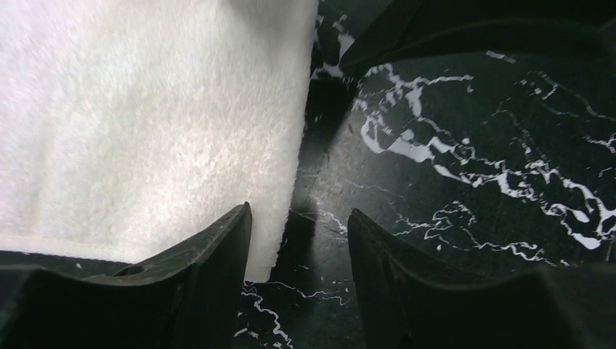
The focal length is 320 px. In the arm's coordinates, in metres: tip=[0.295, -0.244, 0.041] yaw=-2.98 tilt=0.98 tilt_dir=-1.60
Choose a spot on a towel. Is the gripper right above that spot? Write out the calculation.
Towel: pixel (155, 86)
Spot straight below the gripper: (292, 216)
Offset right in the image ~ -0.067 m
Offset up in the image ~ 0.061 m
Image right, in the arm's axes = (cos(yaw), sin(yaw)) = (cos(-2.98), sin(-2.98)) = (-0.987, -0.161)
Image up, in the arm's axes = (-sin(yaw), cos(yaw)) = (0.161, -0.987)
Move = offset right * image right + offset up * image up = -0.067 * (-0.987, -0.161) + 0.061 * (0.161, -0.987) = (0.076, -0.049) m
Target = tip + move = (0.295, -0.244) + (0.076, -0.049) = (0.371, -0.293) m
Length of the move = sqrt(0.076**2 + (-0.049)**2) = 0.090 m
Lined up (within 0.02 m)? 0.090 >= 0.02, so no
